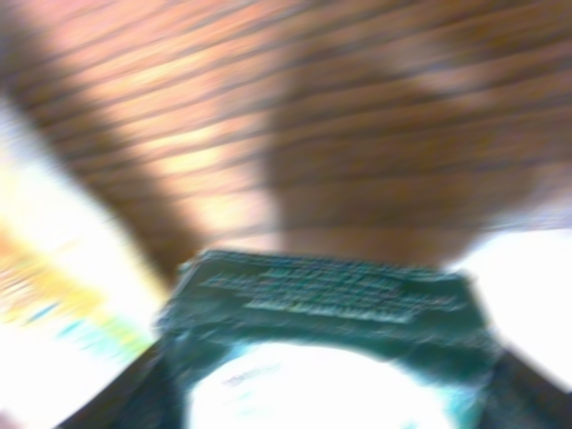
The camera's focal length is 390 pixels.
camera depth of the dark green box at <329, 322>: 0.064 meters
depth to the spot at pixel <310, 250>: 0.121 meters
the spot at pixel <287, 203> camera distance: 0.115 meters
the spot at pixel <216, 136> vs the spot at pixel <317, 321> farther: the spot at pixel <216, 136>
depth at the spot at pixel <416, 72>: 0.083 meters
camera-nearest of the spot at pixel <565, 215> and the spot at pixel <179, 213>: the spot at pixel <565, 215>
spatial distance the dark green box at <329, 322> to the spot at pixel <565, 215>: 0.063 meters
